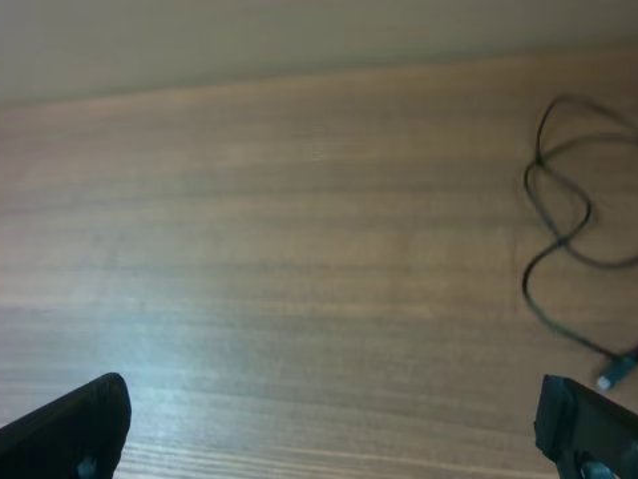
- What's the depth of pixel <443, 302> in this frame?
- around 39.2 centimeters
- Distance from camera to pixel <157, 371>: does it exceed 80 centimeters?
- no
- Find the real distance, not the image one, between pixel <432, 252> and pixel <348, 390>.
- around 15.7 centimeters
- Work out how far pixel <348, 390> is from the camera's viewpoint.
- around 36.7 centimeters
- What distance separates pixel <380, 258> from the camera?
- around 43.3 centimeters
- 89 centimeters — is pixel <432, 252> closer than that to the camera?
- yes
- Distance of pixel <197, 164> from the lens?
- around 58.0 centimeters
